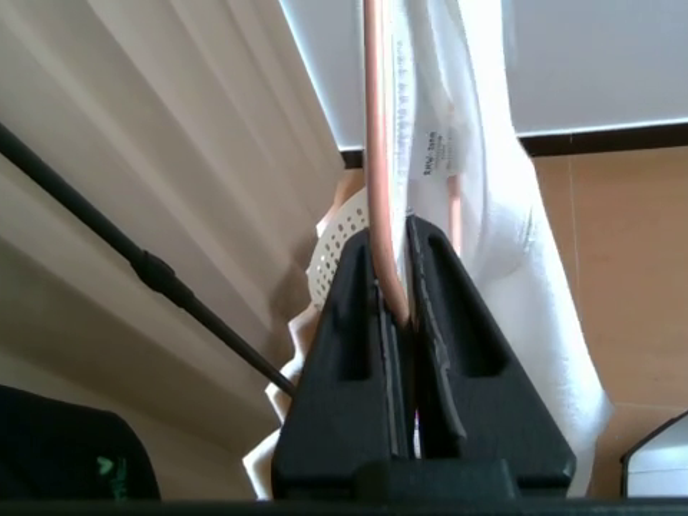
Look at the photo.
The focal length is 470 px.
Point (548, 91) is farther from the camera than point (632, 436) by 34.5cm.
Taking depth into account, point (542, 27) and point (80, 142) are 114.0cm apart.
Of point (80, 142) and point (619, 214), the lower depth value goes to point (80, 142).
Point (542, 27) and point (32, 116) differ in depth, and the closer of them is point (32, 116).
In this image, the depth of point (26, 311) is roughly 67.5cm.
